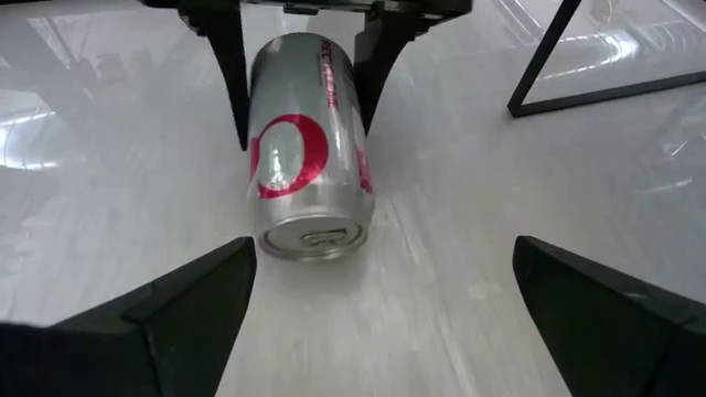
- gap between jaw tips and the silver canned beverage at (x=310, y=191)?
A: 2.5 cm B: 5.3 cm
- B: 5.3 cm
